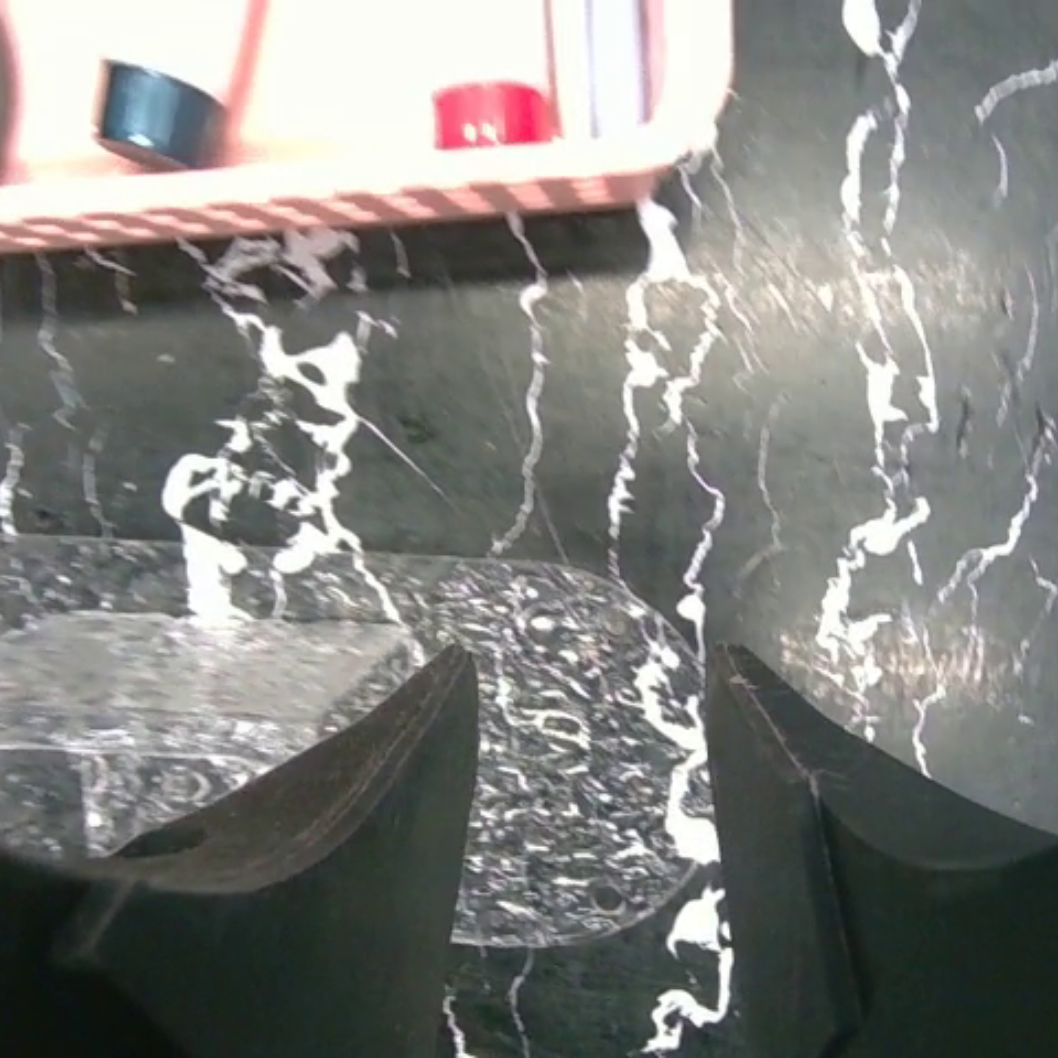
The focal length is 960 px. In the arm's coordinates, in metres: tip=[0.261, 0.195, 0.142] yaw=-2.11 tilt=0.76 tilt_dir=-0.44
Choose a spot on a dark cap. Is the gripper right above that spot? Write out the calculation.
Dark cap: at (157, 126)
Going straight down, the gripper lands at: (611, 548)
Gap right in the image ~ -0.110 m
Gap up in the image ~ 0.110 m
Image right, in the arm's axes = (cos(yaw), sin(yaw)) = (cos(-2.11), sin(-2.11)) = (-0.513, -0.858)
Image up, in the arm's axes = (-sin(yaw), cos(yaw)) = (0.858, -0.513)
Move = gap right * image right + gap up * image up = -0.110 * (-0.513, -0.858) + 0.110 * (0.858, -0.513) = (0.151, 0.038) m
New position = tip + move = (0.261, 0.195) + (0.151, 0.038) = (0.412, 0.233) m
Length of the move = sqrt(0.151**2 + 0.038**2) = 0.156 m
Lined up (within 0.02 m)? 0.156 >= 0.02, so no
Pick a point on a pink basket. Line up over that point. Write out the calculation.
Pink basket: at (98, 208)
Going straight down, the gripper lands at: (611, 548)
Gap right in the image ~ -0.096 m
Gap up in the image ~ 0.079 m
Image right, in the arm's axes = (cos(yaw), sin(yaw)) = (cos(-2.11), sin(-2.11)) = (-0.513, -0.858)
Image up, in the arm's axes = (-sin(yaw), cos(yaw)) = (0.858, -0.513)
Move = gap right * image right + gap up * image up = -0.096 * (-0.513, -0.858) + 0.079 * (0.858, -0.513) = (0.117, 0.042) m
New position = tip + move = (0.261, 0.195) + (0.117, 0.042) = (0.378, 0.237) m
Length of the move = sqrt(0.117**2 + 0.042**2) = 0.124 m
Lined up before the move (within 0.02 m)? 0.124 >= 0.02, so no
